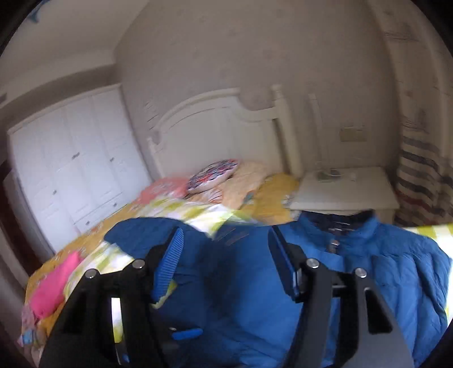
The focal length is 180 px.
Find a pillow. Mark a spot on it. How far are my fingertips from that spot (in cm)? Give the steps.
Where the fingertips would meet: pixel (228, 235), depth ≈ 12.9 cm
Pillow: pixel (214, 174), depth ≈ 105.6 cm
Ahead = object depth − fingertip depth = 105.6 − 12.9 = 92.7 cm
Right of the fingertips ≈ -7.5 cm
Down from the fingertips ≈ -11.2 cm
Straight-line distance = √(ahead² + right² + down²) = √(92.7² + (-7.5)² + (-11.2)²) = 93.7 cm
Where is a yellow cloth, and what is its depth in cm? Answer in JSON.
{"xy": [265, 207], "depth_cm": 83.3}
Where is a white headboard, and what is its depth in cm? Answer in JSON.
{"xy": [209, 128], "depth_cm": 124.7}
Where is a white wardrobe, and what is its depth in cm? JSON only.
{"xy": [78, 162], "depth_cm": 138.3}
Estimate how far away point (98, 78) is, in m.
1.493
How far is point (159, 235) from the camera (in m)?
0.469
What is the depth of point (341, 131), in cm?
78.5
